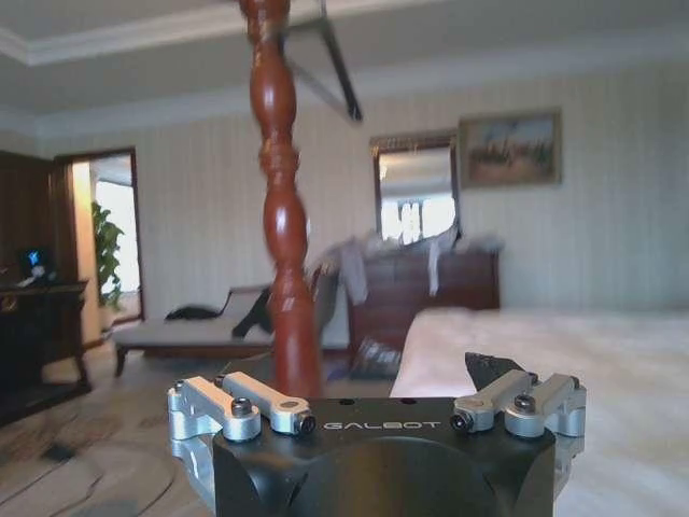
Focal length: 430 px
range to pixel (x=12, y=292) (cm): 257
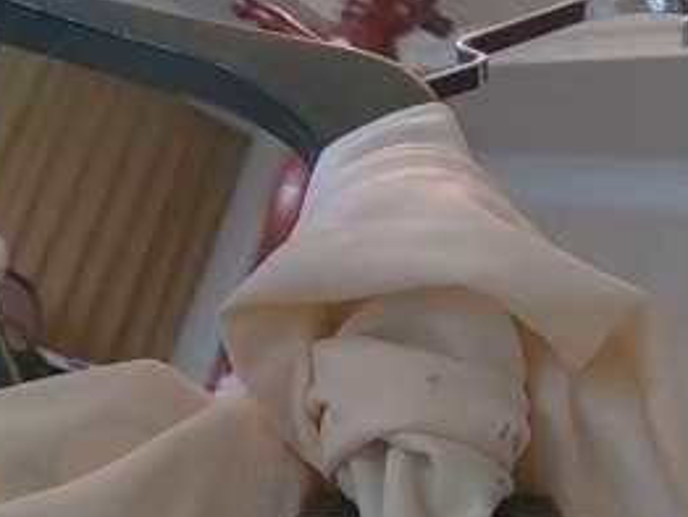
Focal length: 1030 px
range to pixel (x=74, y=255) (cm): 531
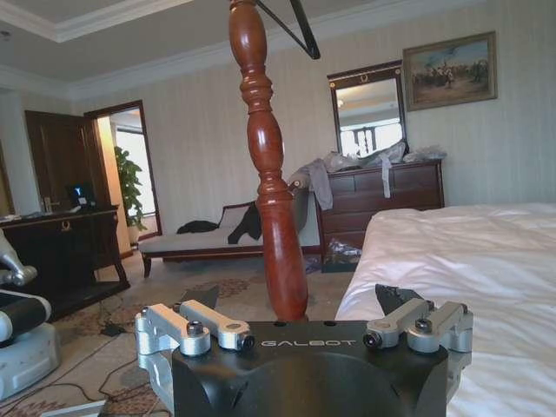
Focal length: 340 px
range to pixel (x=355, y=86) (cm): 355
